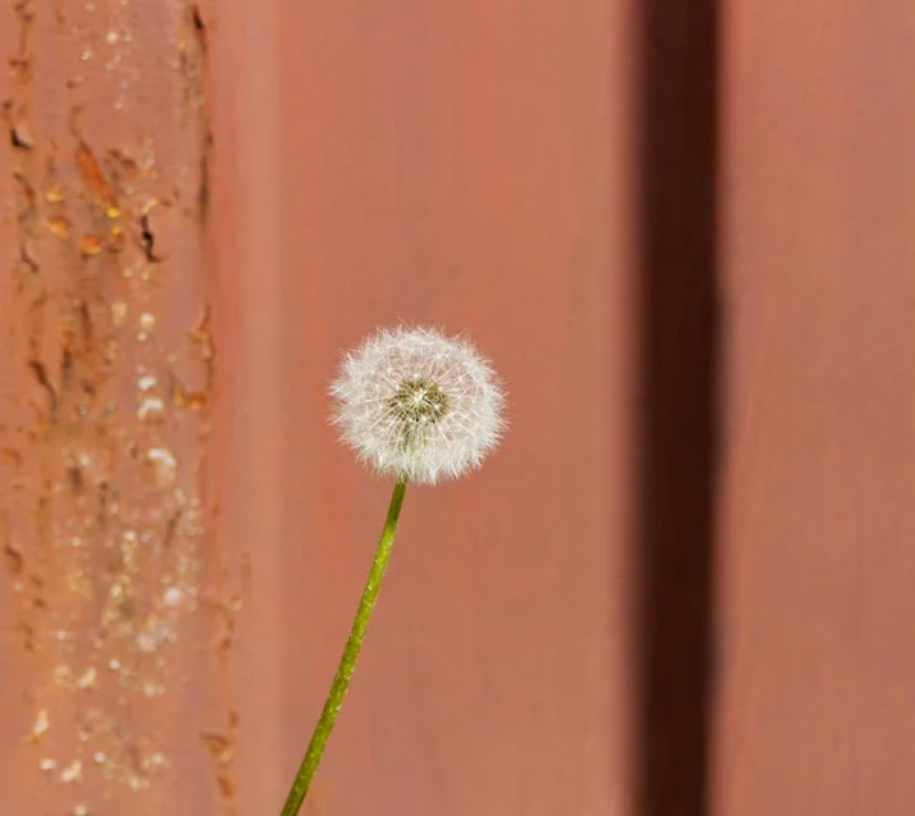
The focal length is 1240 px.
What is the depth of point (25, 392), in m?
0.367
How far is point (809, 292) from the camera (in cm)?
38.6
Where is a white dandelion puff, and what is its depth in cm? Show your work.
Location: (418, 404)
Endpoints: (334, 380), (504, 429)
Apparent size = √((504 - 334)² + (429 - 380)²) = 177 px
Physical size ≈ 4.5 cm
Distance = focal length · physical size / apparent size = 1240 · 4.5 / 177 = 31.5 cm
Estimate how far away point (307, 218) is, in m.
0.388
